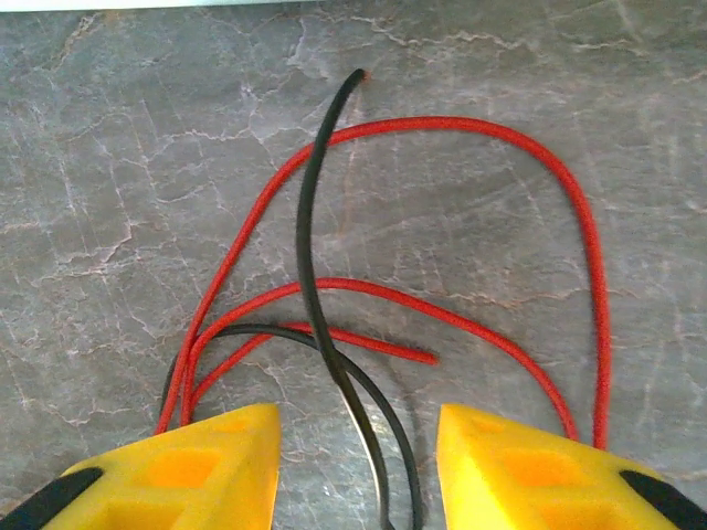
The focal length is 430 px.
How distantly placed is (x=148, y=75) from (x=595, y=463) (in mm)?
154

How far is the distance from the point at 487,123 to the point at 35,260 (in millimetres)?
170

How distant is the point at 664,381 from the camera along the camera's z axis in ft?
0.38

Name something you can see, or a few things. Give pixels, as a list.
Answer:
- black cable (306, 221)

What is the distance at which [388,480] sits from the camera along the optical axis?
14.3 cm

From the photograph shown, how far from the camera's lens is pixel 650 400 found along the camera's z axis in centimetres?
11.9

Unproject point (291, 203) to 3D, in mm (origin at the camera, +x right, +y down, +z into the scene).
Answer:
(-21, -18, 134)

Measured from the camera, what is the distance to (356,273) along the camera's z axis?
0.436ft

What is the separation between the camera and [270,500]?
0.09 meters

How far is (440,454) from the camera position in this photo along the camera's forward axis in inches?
3.60

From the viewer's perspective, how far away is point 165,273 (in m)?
0.15

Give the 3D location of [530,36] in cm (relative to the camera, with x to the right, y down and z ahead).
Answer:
(4.4, -5.7, 10.8)

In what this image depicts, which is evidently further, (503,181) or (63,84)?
(63,84)

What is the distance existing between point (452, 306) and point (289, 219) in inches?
2.21

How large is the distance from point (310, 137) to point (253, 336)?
0.225ft

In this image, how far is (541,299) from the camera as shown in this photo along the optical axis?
0.396 ft

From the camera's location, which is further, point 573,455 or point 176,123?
point 176,123
